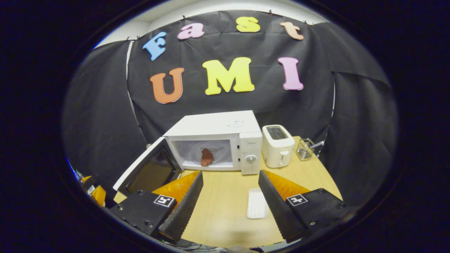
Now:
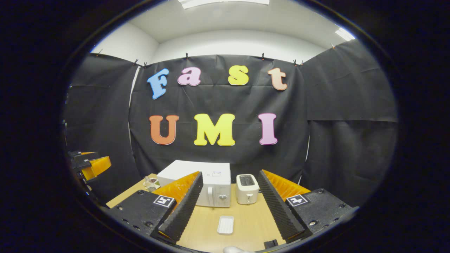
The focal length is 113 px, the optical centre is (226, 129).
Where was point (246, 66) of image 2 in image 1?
[255, 17]
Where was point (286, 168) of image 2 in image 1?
[314, 121]
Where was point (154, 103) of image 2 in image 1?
[153, 63]
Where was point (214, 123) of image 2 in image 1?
[227, 68]
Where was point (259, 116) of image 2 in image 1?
[279, 59]
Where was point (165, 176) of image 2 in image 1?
[172, 135]
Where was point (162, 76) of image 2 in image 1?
[159, 38]
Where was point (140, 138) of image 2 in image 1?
[143, 104]
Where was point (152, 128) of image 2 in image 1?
[154, 88]
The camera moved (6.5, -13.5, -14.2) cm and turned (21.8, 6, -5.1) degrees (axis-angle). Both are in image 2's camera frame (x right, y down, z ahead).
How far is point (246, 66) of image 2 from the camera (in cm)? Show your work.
Match in image 1: (255, 17)
Lens distortion: too large to triangulate
Depth: about 97.6 cm
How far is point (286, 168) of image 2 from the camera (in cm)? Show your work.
Match in image 1: (314, 121)
Lens distortion: too large to triangulate
Depth: about 95.5 cm
